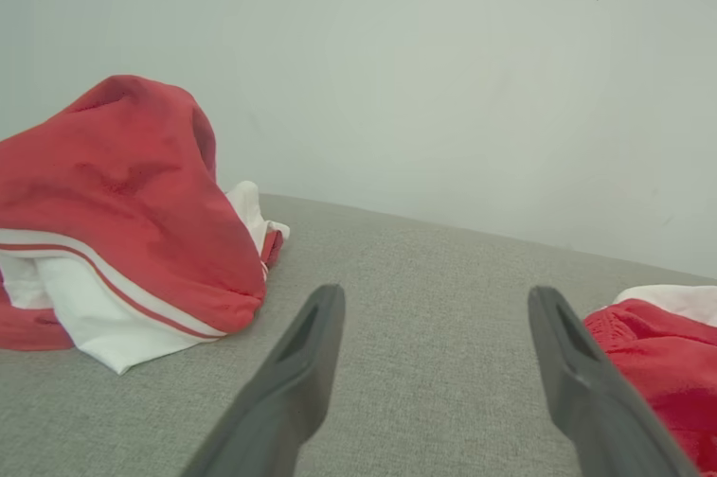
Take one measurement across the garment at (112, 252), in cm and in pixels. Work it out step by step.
Real size: about 13.9 cm
Endpoints: (39, 125), (170, 352)
Apparent size = sqrt((170 - 39)^2 + (352 - 125)^2) = 262 px
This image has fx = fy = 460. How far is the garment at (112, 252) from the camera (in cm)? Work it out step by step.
Depth = focal length * real size / apparent size = 460 * 13.9 / 262 = 24.4 cm
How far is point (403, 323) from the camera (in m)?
0.314
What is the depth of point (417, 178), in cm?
64.8
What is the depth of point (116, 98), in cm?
24.6
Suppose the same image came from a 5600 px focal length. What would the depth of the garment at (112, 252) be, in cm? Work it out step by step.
Depth = focal length * real size / apparent size = 5600 * 13.9 / 262 = 297.1 cm
